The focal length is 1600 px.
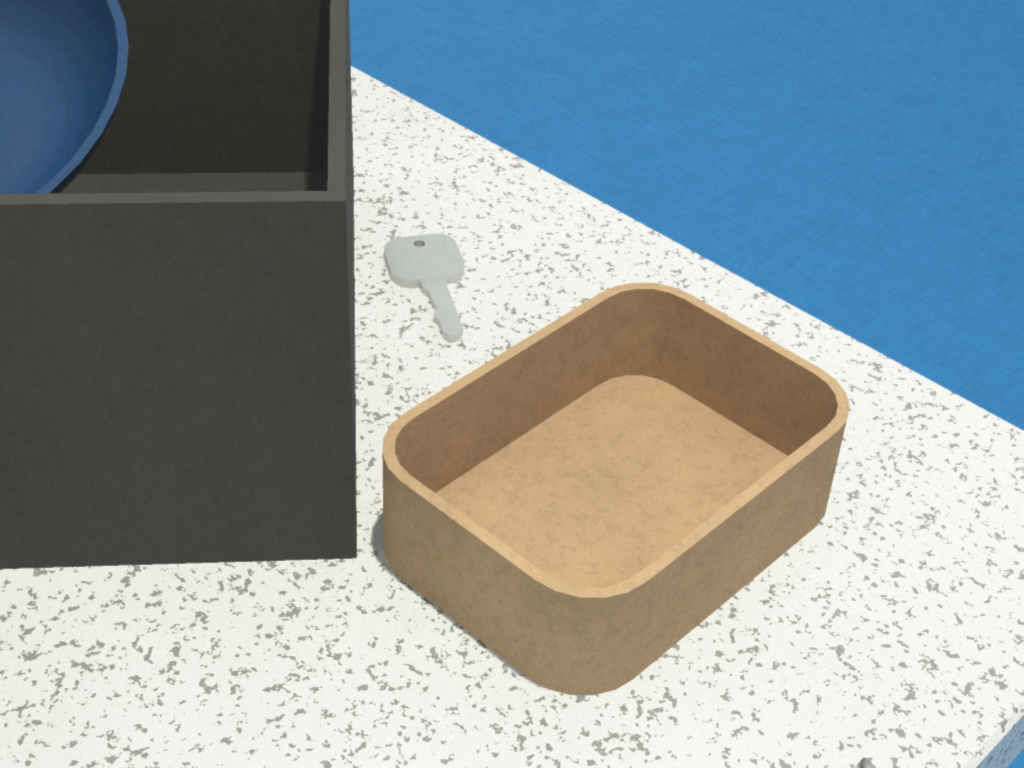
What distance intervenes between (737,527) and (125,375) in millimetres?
163

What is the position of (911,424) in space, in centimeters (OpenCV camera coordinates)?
(12.6, 1.3, 50.5)

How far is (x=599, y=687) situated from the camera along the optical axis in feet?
1.363

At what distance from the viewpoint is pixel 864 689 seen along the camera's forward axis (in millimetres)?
422

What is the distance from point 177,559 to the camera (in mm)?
445

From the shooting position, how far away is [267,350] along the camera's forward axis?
40.0cm

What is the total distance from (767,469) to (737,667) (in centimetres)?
7.6

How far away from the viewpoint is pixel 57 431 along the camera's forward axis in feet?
1.352

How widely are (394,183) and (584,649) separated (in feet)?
0.813

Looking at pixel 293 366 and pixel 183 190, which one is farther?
pixel 183 190

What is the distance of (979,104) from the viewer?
2.267m

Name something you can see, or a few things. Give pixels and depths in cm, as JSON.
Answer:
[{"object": "tray", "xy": [609, 482], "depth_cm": 47.4}]

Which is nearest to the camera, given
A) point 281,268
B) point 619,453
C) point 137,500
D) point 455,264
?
point 281,268

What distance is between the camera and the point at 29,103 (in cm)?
48.0

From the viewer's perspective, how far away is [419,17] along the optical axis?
94.49 inches

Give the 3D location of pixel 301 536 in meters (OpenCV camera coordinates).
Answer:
(-0.058, 0.042, 0.443)

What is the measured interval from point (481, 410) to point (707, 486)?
71 mm

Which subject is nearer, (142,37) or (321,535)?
(321,535)
